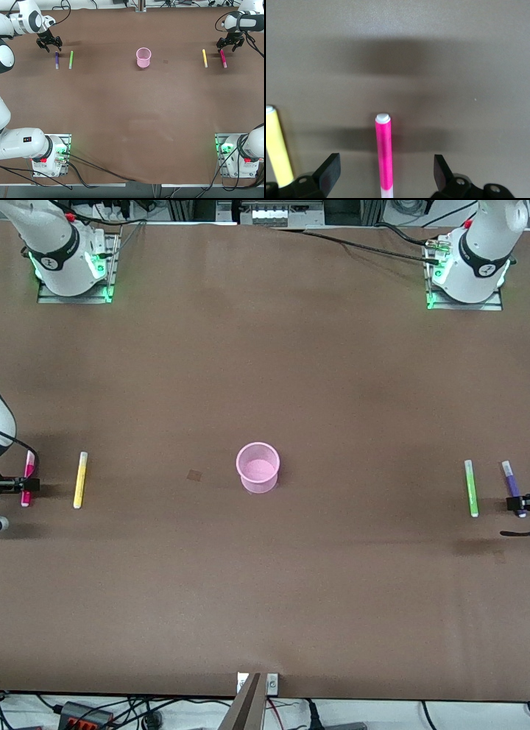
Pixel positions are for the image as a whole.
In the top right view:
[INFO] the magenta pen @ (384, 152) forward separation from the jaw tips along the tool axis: 1.2 centimetres
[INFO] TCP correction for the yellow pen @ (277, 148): 12.3 centimetres to the left and 0.4 centimetres up
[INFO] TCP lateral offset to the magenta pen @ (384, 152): 0.5 centimetres to the left
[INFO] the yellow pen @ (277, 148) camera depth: 17.4 centimetres
